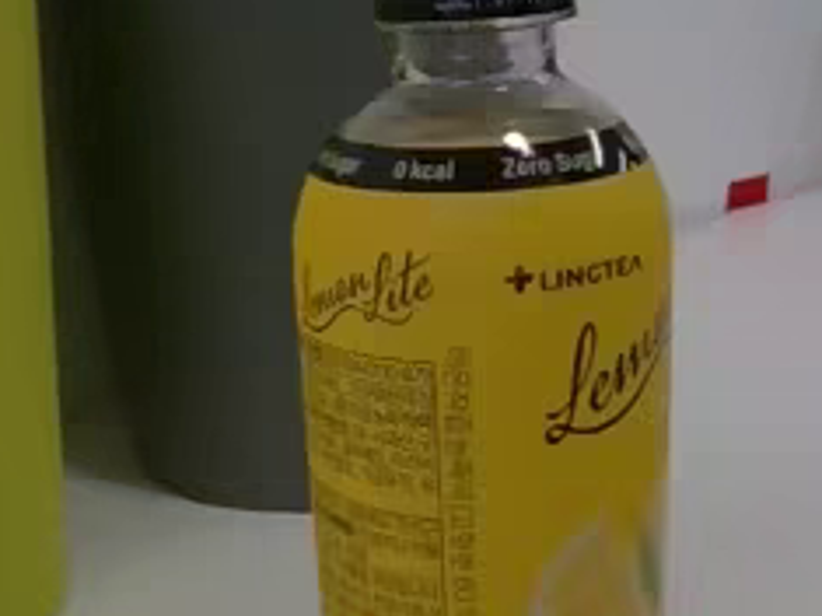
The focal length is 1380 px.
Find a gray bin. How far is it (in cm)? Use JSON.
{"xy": [197, 33], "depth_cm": 42.2}
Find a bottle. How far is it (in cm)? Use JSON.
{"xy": [484, 288], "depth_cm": 20.5}
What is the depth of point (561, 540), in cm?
22.3
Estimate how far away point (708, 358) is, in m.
0.611
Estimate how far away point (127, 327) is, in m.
0.507
